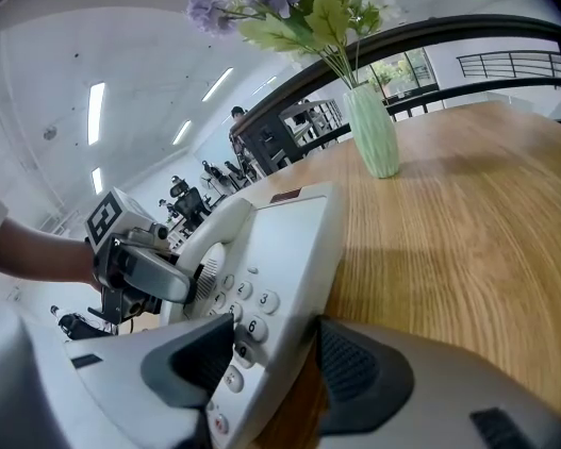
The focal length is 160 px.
Where in the image can you see the vase?
x=374, y=131
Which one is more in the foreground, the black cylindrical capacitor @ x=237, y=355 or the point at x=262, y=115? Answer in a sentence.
I can't answer that: there isn't a black cylindrical capacitor in the photo.
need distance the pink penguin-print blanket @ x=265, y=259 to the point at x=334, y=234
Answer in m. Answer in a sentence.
This image doesn't seem to have a pink penguin-print blanket in it.
At which pixel can you see the telephone, and how far away, in m?
x=275, y=247, 0.121 meters
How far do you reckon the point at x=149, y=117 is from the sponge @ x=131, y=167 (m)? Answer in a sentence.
I can't find the sponge in this picture.
